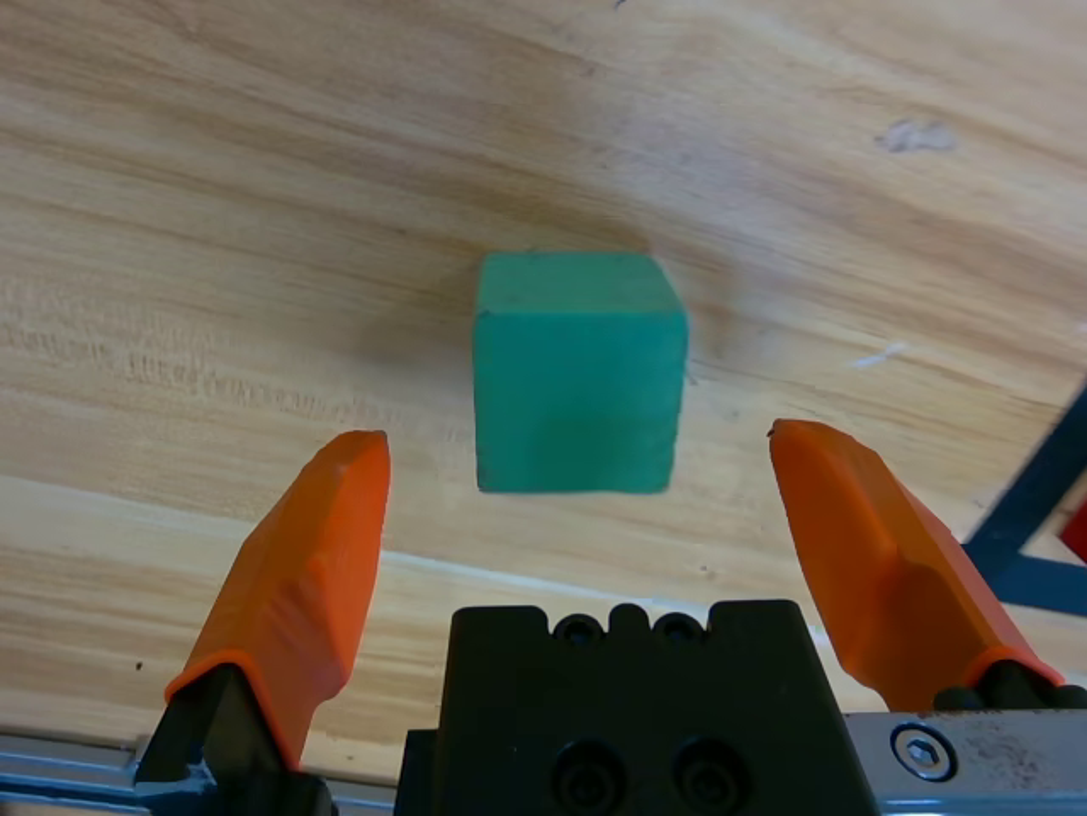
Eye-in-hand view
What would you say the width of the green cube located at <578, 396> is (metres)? approximately 0.040 m
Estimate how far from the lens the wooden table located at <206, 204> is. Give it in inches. approximately 5.9 in
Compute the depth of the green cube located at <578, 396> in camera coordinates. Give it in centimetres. approximately 12.9 cm
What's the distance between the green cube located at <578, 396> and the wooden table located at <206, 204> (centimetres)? approximately 9.5 cm
